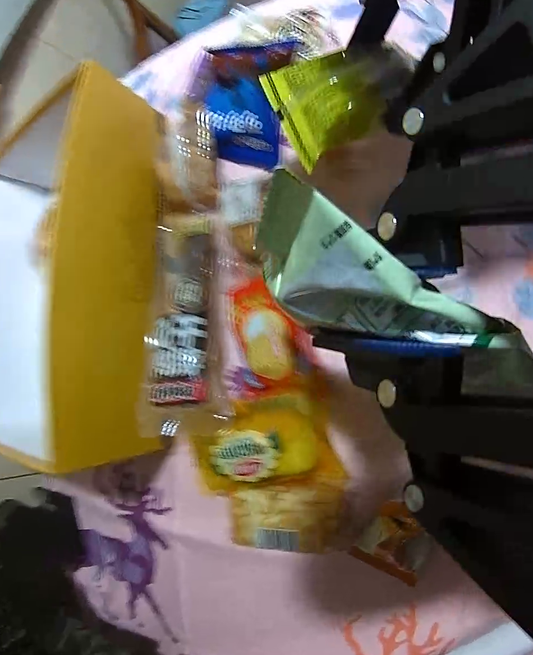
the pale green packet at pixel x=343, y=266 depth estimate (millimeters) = 81
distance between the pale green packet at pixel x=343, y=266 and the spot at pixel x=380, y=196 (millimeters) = 164
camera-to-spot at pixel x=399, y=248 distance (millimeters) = 77
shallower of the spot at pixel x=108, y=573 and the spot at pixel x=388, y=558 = spot at pixel x=388, y=558
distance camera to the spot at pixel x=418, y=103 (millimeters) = 61
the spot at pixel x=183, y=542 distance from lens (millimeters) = 259
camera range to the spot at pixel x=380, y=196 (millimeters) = 215
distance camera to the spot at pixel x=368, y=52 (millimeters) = 136
